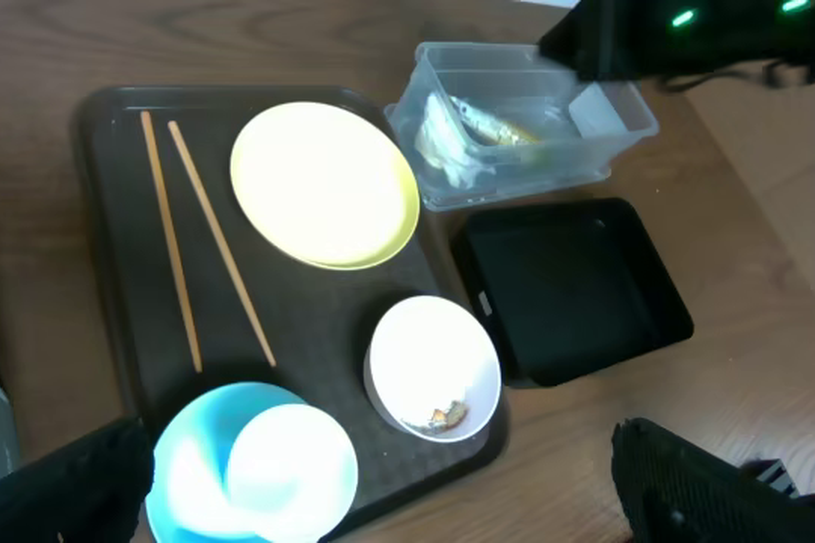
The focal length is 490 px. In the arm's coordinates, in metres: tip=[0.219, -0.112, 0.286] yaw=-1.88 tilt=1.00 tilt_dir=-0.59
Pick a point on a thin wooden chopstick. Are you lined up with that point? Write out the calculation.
Thin wooden chopstick: pixel (172, 125)
Where the gripper would land if lowered straight down: (221, 497)
Gap right in the image ≈ -0.081 m
Gap up in the image ≈ 0.306 m
Image right, in the arm's axes = (cos(yaw), sin(yaw)) = (cos(-1.88), sin(-1.88)) = (-0.304, -0.953)
Image up, in the arm's axes = (-sin(yaw), cos(yaw)) = (0.953, -0.304)
Move = gap right · image right + gap up · image up = -0.081 · (-0.304, -0.953) + 0.306 · (0.953, -0.304) = (0.316, -0.016) m
New position = tip + move = (0.219, -0.112) + (0.316, -0.016) = (0.535, -0.128) m
Distance to move = √(0.316² + (-0.016)²) = 0.316 m
Lined up (within 0.02 m)? 0.316 ≥ 0.02, so no
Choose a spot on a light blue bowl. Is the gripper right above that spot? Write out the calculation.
Light blue bowl: pixel (192, 518)
Where the gripper would land if lowered straight down: (221, 497)
Gap right in the image ≈ -0.008 m
Gap up in the image ≈ -0.010 m
Image right, in the arm's axes = (cos(yaw), sin(yaw)) = (cos(-1.88), sin(-1.88)) = (-0.304, -0.953)
Image up, in the arm's axes = (-sin(yaw), cos(yaw)) = (0.953, -0.304)
Move = gap right · image right + gap up · image up = -0.008 · (-0.304, -0.953) + (-0.010) · (0.953, -0.304) = (-0.007, 0.011) m
New position = tip + move = (0.219, -0.112) + (-0.007, 0.011) = (0.212, -0.101) m
Distance to move = √((-0.007)² + 0.011²) = 0.013 m
Lined up (within 0.02 m)? 0.013 < 0.02, so yes
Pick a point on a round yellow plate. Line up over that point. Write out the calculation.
Round yellow plate: pixel (323, 181)
Where the gripper would land if lowered straight down: (221, 497)
Gap right in the image ≈ 0.062 m
Gap up in the image ≈ 0.285 m
Image right, in the arm's axes = (cos(yaw), sin(yaw)) = (cos(-1.88), sin(-1.88)) = (-0.304, -0.953)
Image up, in the arm's axes = (-sin(yaw), cos(yaw)) = (0.953, -0.304)
Move = gap right · image right + gap up · image up = 0.062 · (-0.304, -0.953) + 0.285 · (0.953, -0.304) = (0.253, -0.146) m
New position = tip + move = (0.219, -0.112) + (0.253, -0.146) = (0.472, -0.258) m
Distance to move = √(0.253² + (-0.146)²) = 0.292 m
Lined up already (within 0.02 m)? 0.292 ≥ 0.02, so no
